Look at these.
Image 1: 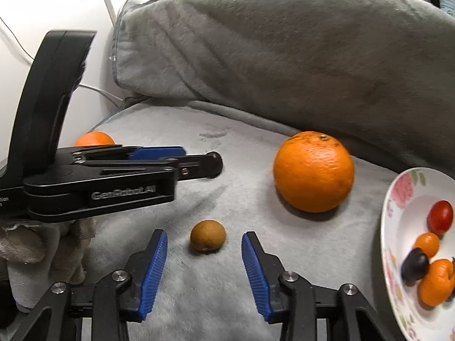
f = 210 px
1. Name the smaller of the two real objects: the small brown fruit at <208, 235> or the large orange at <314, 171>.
small brown fruit
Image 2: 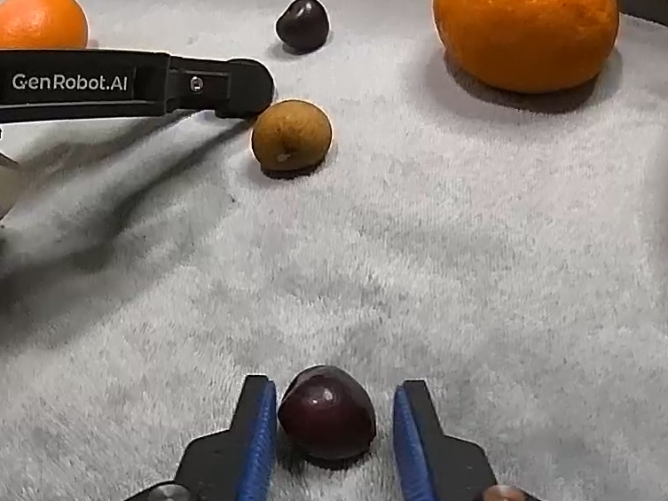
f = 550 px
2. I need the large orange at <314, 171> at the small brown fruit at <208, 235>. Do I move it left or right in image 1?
left
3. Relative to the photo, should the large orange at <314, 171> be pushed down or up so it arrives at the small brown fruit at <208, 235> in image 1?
down
